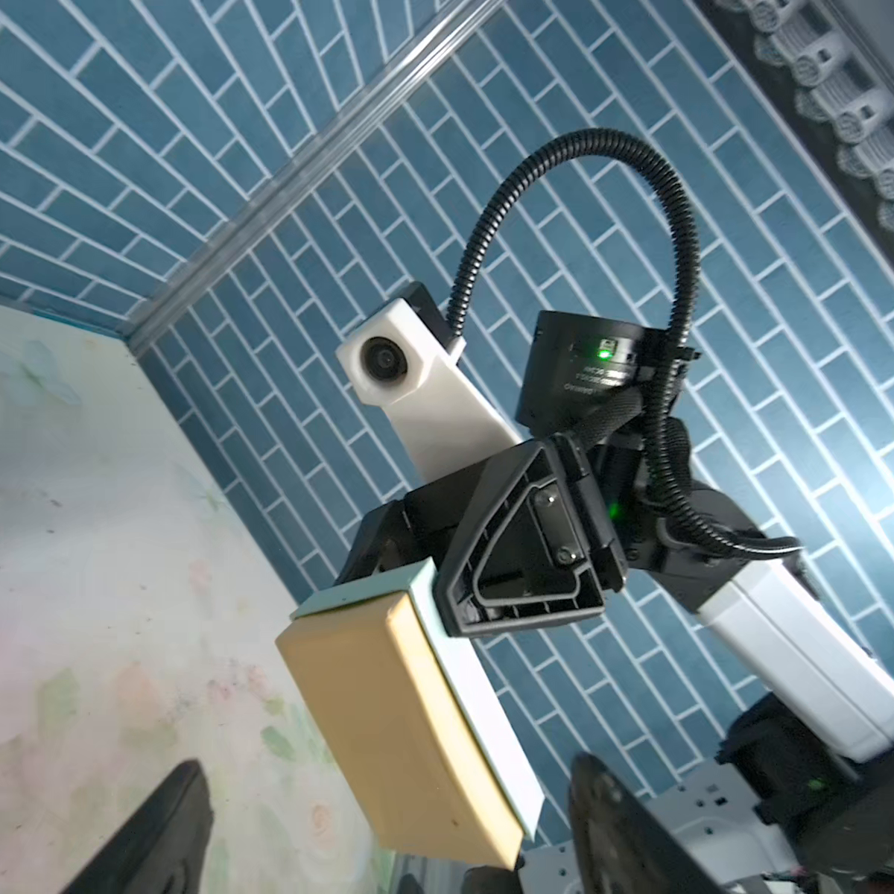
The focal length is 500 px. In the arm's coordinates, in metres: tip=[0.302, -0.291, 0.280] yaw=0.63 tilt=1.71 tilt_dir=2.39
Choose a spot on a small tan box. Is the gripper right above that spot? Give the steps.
Small tan box: pixel (355, 653)
Going straight down, the gripper lands: left of the picture
Error right in the picture ≈ -0.003 m
Error up in the picture ≈ 0.040 m
Picture right, in the arm's axes = (cos(yaw), sin(yaw)) = (cos(0.63), sin(0.63)) = (0.808, 0.589)
Picture up, in the arm's axes = (-sin(yaw), cos(yaw)) = (-0.589, 0.808)
Move = error right × picture right + error up × picture up = -0.003 × (0.808, 0.589) + 0.040 × (-0.589, 0.808) = (-0.026, 0.031) m
Goal = tip + move = (0.302, -0.291) + (-0.026, 0.031) = (0.276, -0.260) m
Length of the move = √((-0.026)² + 0.031²) = 0.040 m
Lined up (within 0.02 m)? 0.040 ≥ 0.02, so no
